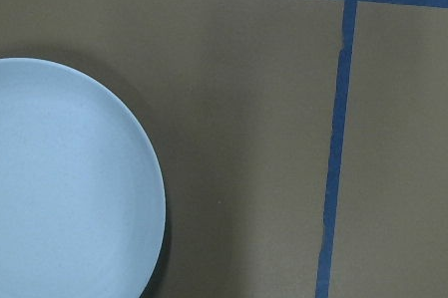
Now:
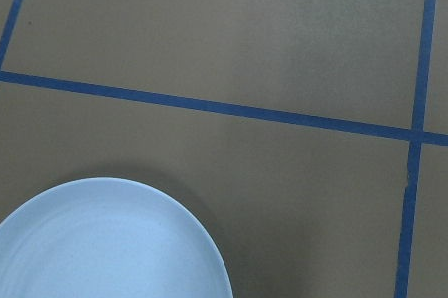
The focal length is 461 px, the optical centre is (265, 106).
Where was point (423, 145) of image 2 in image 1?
[359, 3]
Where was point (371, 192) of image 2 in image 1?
[304, 58]
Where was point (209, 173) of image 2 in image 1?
[130, 49]
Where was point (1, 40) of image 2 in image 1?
out of view
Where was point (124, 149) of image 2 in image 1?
[35, 28]
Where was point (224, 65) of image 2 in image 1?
out of view
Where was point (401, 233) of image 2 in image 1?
[336, 98]
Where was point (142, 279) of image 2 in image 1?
[69, 162]
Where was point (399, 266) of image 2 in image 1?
[334, 130]
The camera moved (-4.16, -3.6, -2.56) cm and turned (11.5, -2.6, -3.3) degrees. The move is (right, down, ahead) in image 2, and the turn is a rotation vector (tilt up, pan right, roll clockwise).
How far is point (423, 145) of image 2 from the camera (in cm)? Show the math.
Same point in image 1: (359, 3)
Lens distortion: small
With the camera's turn undone = (359, 3) rotated by (-11.5, 2.6, 3.3) degrees = (382, 103)
Disparity in y = 103 - 145 = -42 px
Pixels from centre = 103 - 106 = -3 px
Depth = (focal length * move down - pixels from centre * move ahead) / disparity = (461 * (-3.6) - (-3) * (-2.56)) / (-42) = (-1659.6 - 7.68) / (-42) = -1667.28 / (-42) = 39.7 cm
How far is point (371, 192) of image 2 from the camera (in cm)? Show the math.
Same point in image 1: (304, 58)
Lens distortion: small
With the camera's turn undone = (304, 58) rotated by (-11.5, 2.6, 3.3) degrees = (325, 154)
Disparity in x = 325 - 371 = -46 px
Pixels from centre = 325 - 265 = 60 px
Depth = (focal length * move right - pixels from centre * move ahead) / disparity = (461 * (-4.16) - 60 * (-2.56)) / (-46) = (-1917.76 - (-153.6)) / (-46) = -1764.16 / (-46) = 38.4 cm
